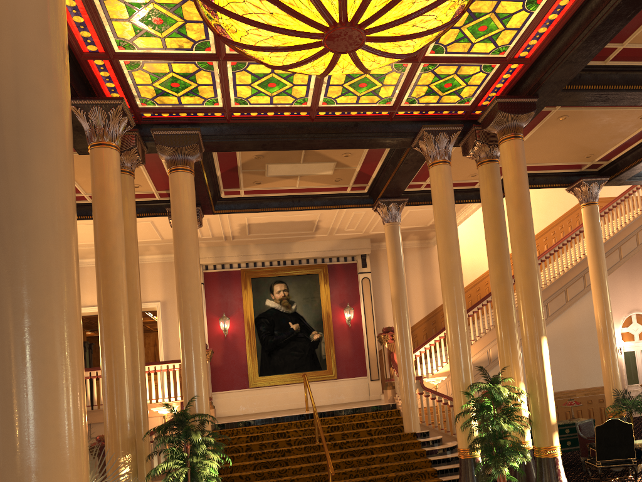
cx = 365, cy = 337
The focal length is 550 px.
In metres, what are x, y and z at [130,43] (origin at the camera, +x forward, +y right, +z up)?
(6.21, -2.71, 3.35)

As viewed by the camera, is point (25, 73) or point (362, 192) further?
point (362, 192)

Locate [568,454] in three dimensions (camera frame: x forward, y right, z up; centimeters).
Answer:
(1211, 459, -258)

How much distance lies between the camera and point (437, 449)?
421 inches

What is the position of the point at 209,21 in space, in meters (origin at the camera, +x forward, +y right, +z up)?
(5.90, -1.72, 3.42)

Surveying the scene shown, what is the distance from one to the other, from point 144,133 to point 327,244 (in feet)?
27.3

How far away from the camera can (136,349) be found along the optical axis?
7.45m

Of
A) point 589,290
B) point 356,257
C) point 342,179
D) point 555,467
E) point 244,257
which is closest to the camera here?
point 555,467

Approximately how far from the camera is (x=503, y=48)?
7.07 m

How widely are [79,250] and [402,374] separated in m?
9.34

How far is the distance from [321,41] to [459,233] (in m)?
12.4

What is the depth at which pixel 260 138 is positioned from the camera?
27.2ft

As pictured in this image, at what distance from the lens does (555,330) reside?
538 inches

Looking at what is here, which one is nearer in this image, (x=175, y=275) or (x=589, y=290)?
(x=175, y=275)

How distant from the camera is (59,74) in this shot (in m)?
2.27

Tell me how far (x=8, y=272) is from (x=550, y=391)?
689cm

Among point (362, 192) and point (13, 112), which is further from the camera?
point (362, 192)

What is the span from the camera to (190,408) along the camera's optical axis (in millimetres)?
7495

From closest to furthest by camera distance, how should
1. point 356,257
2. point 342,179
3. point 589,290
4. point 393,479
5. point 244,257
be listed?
point 393,479 < point 342,179 < point 589,290 < point 244,257 < point 356,257

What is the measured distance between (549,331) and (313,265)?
22.9ft

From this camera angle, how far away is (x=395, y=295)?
11.5 m

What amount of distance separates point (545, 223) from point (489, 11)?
12638 mm

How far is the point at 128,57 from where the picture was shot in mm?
6396
